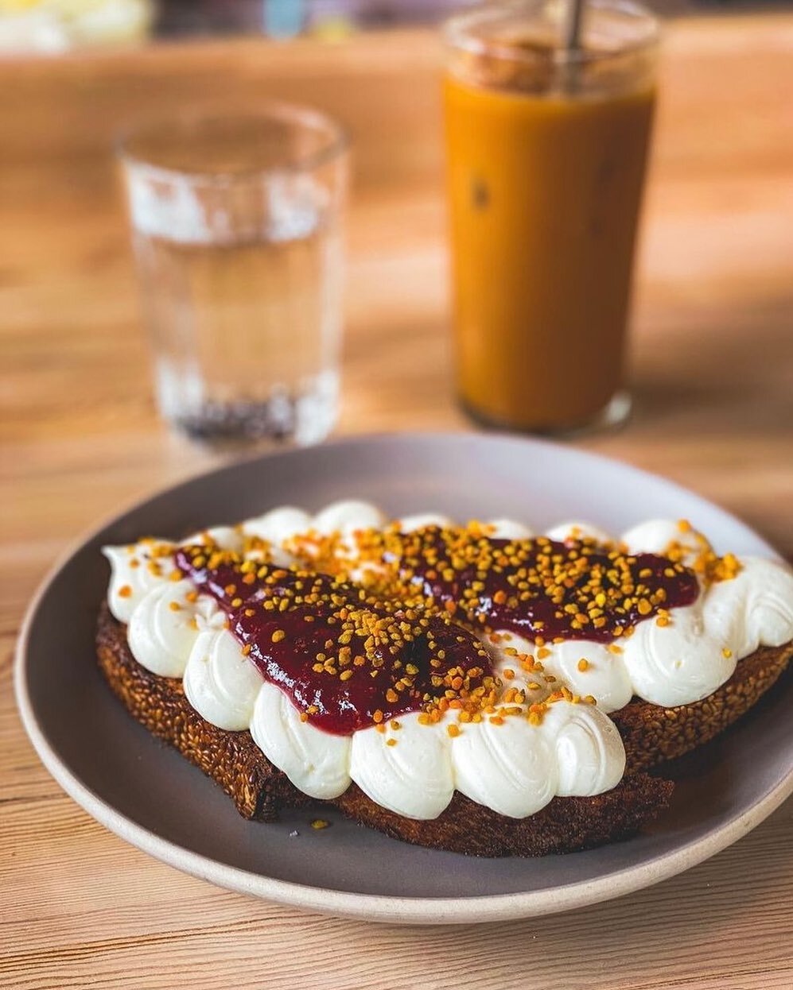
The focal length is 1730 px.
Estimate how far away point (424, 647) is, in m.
0.410
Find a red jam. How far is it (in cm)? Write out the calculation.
Location: (531, 583)
Edges: (365, 554), (692, 601)
Apparent span = sqrt((692 - 365)^2 + (601 - 554)^2) = 330 px
Physical span: about 8.2 cm
Depth = focal length * physical span / apparent span = 1730 * 8.2 / 330 = 43.0 cm
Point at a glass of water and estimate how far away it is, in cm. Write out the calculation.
Location: (242, 270)
Edges: (231, 116), (254, 439)
Apparent span = sqrt((254 - 231)^2 + (439 - 116)^2) = 324 px
Physical span: about 10.5 cm
Depth = focal length * physical span / apparent span = 1730 * 10.5 / 324 = 56.1 cm
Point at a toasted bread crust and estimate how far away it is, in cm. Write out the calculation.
Location: (354, 804)
Edges: (112, 689), (631, 832)
Apparent span = sqrt((631 - 112)^2 + (832 - 689)^2) = 538 px
Physical span: about 12.4 cm
Depth = focal length * physical span / apparent span = 1730 * 12.4 / 538 = 39.9 cm
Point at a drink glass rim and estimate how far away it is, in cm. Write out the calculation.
Location: (242, 117)
Edges: (115, 149), (349, 133)
Apparent span = sqrt((349 - 115)^2 + (149 - 133)^2) = 235 px
Physical span: about 7.7 cm
Depth = focal length * physical span / apparent span = 1730 * 7.7 / 235 = 56.7 cm
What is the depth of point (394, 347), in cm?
61.8
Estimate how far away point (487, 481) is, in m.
0.510
